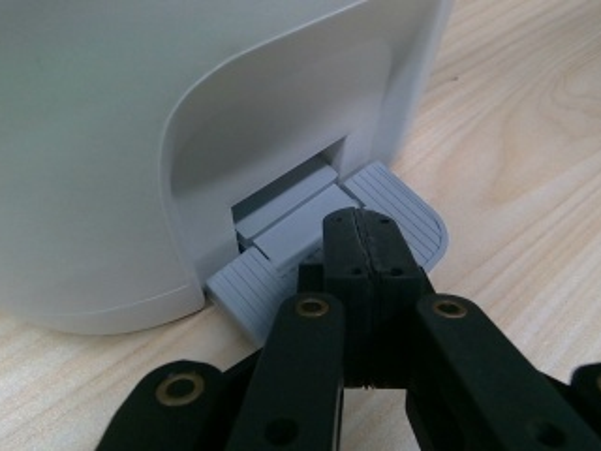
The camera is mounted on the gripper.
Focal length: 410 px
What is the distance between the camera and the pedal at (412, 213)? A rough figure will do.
12cm.

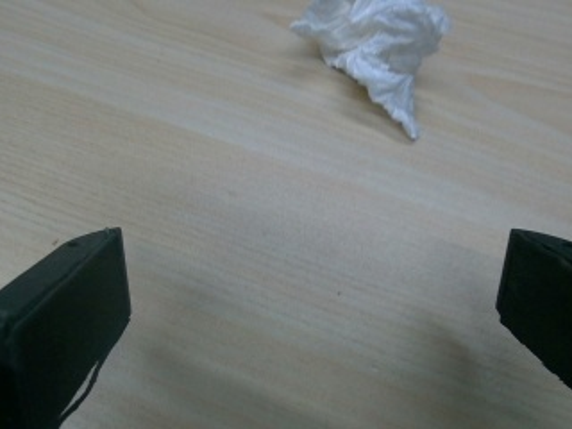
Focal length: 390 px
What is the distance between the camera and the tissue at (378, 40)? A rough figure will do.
13cm.

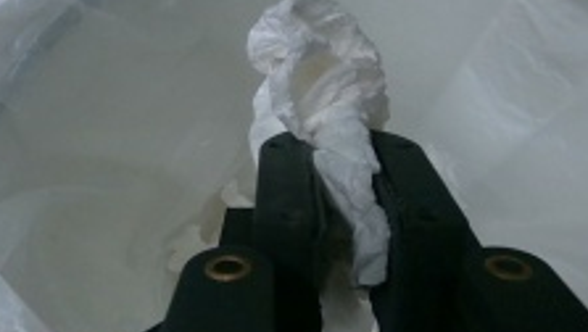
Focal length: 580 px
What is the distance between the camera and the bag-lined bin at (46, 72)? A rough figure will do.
14cm.

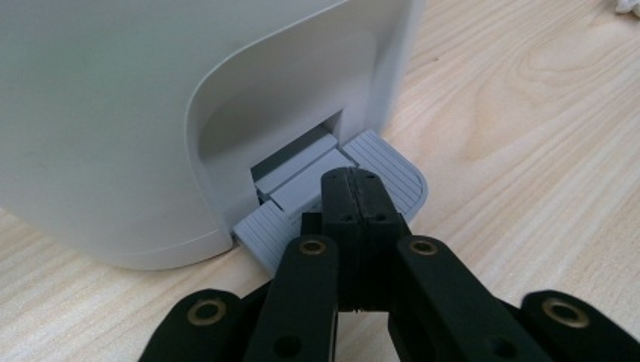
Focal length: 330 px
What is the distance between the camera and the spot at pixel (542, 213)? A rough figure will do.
13cm.

